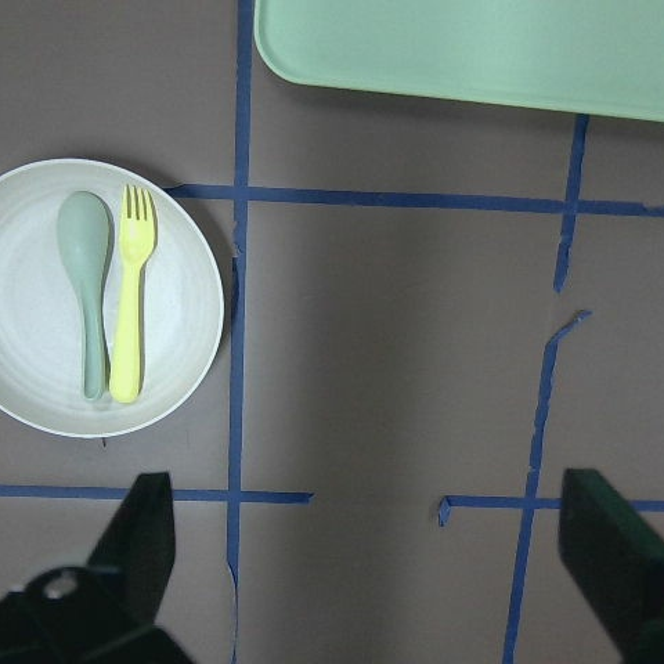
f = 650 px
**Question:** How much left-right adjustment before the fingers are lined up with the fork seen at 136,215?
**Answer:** Left 14.4 cm

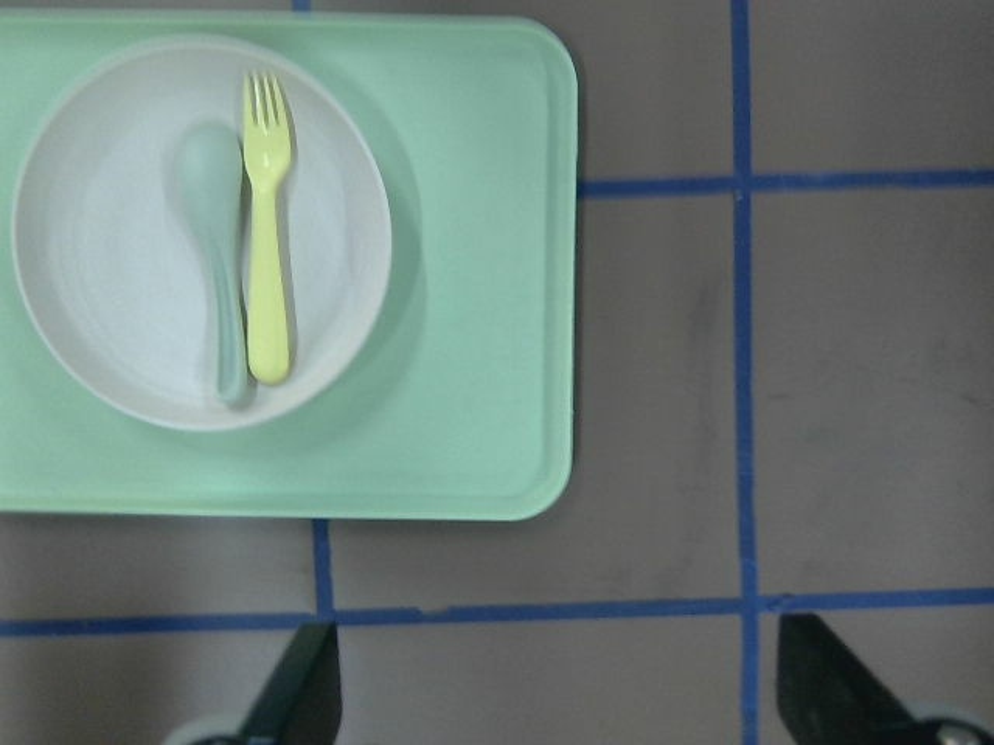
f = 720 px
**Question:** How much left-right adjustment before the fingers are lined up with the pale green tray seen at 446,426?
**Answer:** Left 4.4 cm

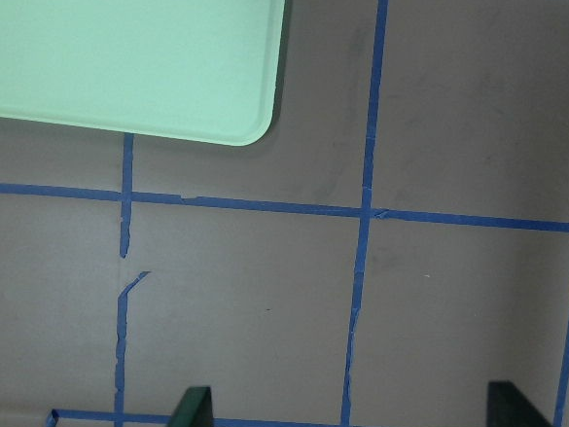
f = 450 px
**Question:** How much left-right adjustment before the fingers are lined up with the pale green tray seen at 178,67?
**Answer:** Left 14.7 cm

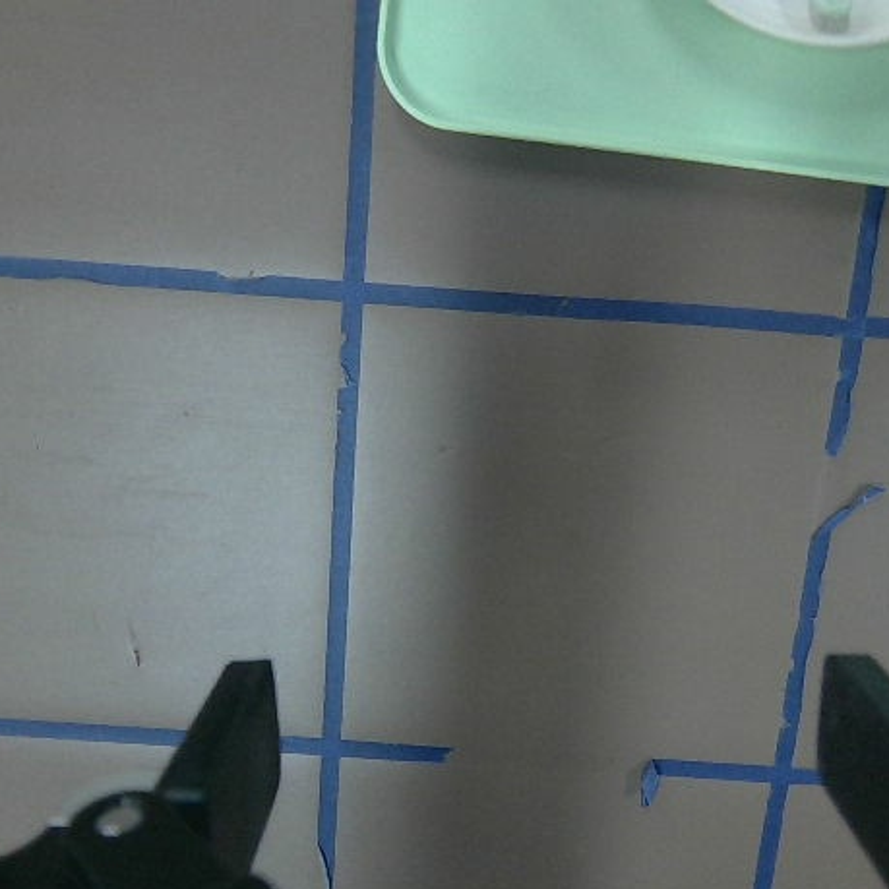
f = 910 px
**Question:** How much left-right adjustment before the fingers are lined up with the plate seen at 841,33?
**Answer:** Right 14.0 cm

